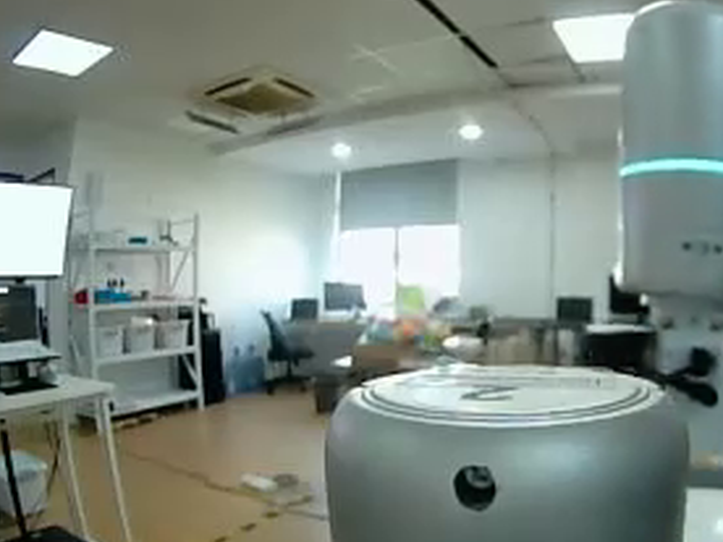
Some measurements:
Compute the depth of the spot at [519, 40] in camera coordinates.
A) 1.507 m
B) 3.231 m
B)
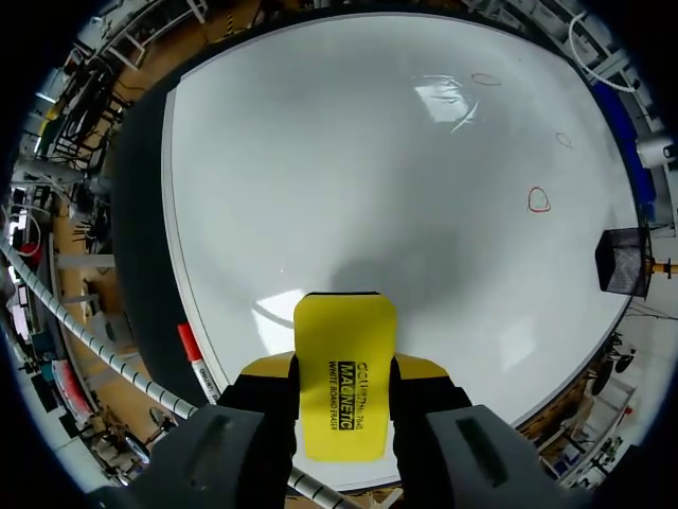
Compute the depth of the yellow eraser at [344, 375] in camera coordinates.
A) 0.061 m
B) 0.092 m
B)
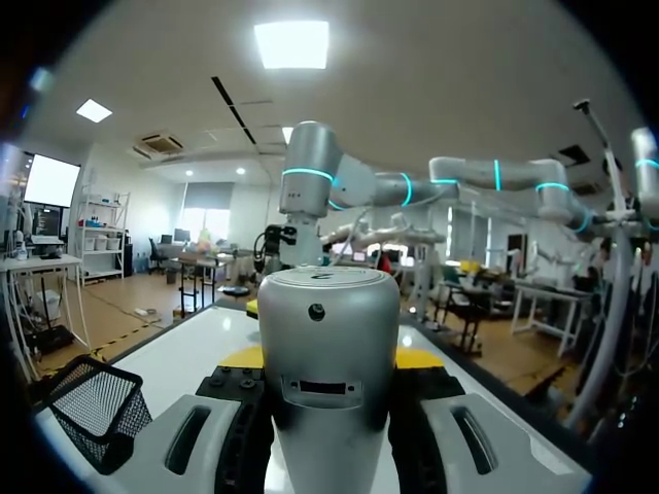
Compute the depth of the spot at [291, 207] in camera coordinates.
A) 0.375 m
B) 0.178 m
A)
